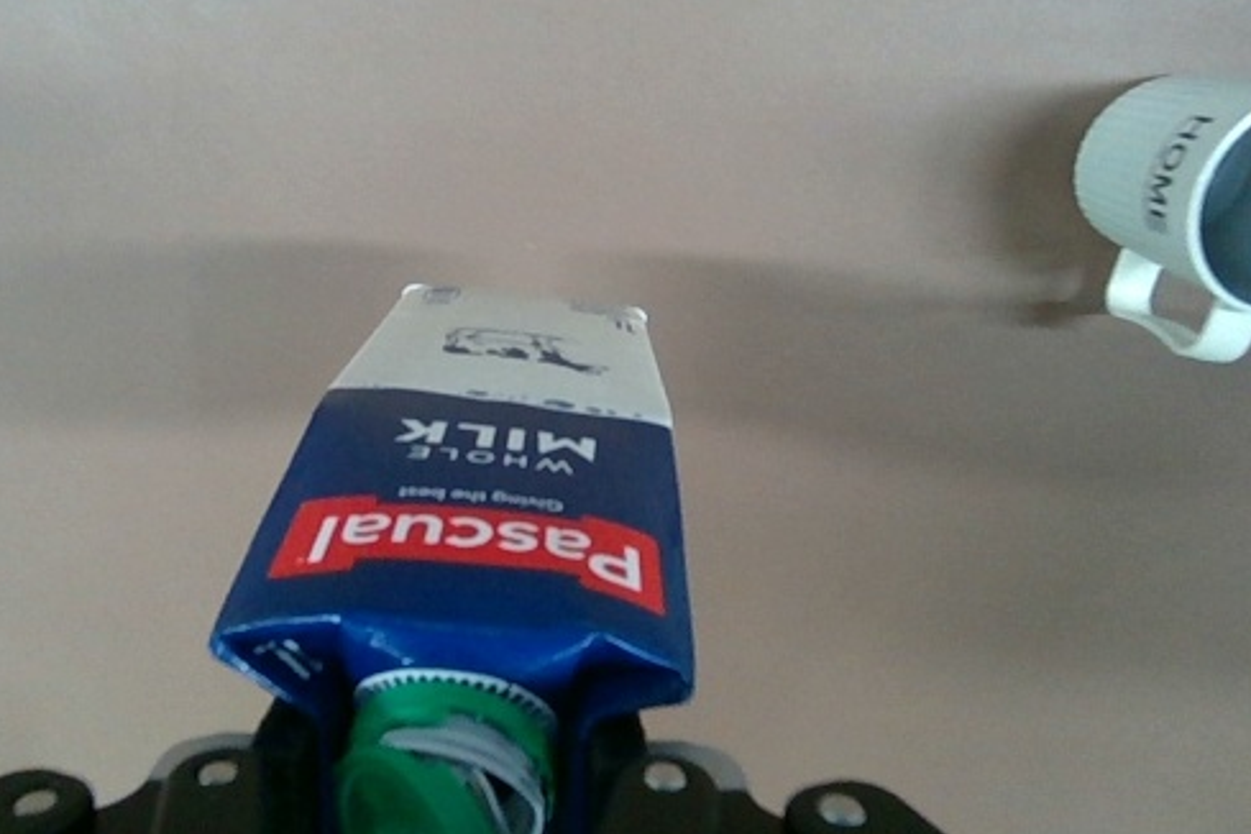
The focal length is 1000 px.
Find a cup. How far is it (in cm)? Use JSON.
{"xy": [1224, 231], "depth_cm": 41.3}
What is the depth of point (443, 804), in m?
0.12
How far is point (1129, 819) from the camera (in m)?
0.56
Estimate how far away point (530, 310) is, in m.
0.23
